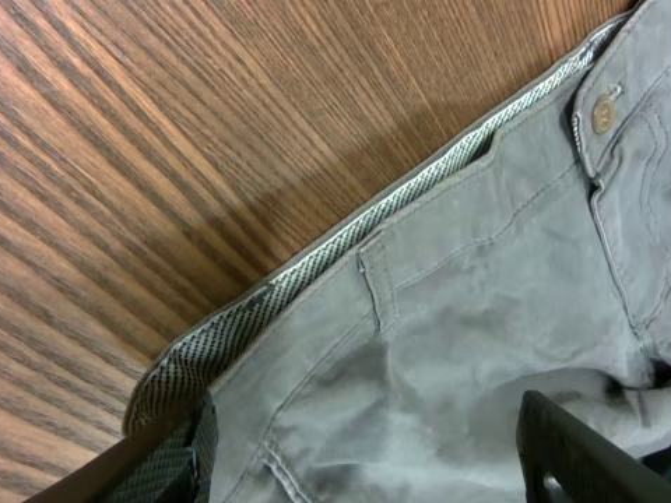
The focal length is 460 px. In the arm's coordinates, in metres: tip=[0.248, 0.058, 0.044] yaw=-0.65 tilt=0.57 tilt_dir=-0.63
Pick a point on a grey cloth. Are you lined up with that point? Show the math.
Grey cloth: pixel (580, 252)
Going straight down, the gripper lands at: (267, 294)
Error right in the image ~ 0.164 m
Error up in the image ~ -0.027 m (as if seen from straight overhead; perspective puts the point's pixel above the landing spot)
Image right, in the arm's axes = (cos(yaw), sin(yaw)) = (cos(-0.65), sin(-0.65)) = (0.796, -0.605)
Image up, in the arm's axes = (-sin(yaw), cos(yaw)) = (0.605, 0.796)
Move = error right * image right + error up * image up = 0.164 * (0.796, -0.605) + (-0.027) * (0.605, 0.796) = (0.114, -0.121) m
New position = tip + move = (0.248, 0.058) + (0.114, -0.121) = (0.362, -0.063) m
Length of the move = sqrt(0.114**2 + (-0.121)**2) = 0.166 m
Lined up (within 0.02 m)? 0.166 >= 0.02, so no
